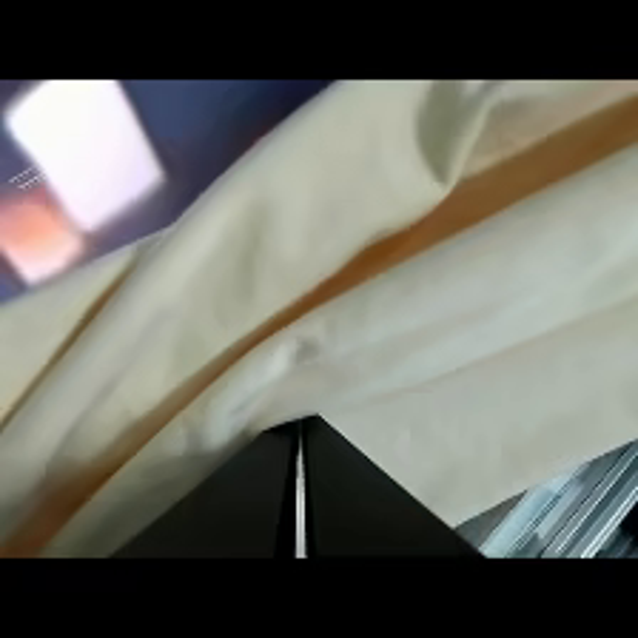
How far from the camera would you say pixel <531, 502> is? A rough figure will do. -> 0.38 metres
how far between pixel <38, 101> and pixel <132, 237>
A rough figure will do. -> 0.03 metres
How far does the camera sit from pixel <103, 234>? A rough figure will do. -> 0.14 metres
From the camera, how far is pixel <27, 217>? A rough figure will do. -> 0.13 metres
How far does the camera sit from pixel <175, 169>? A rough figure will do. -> 0.15 metres
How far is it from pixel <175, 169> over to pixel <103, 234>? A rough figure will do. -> 0.02 metres
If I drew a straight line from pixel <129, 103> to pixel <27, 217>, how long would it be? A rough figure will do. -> 0.03 metres
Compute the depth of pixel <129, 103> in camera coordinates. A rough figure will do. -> 0.14 metres
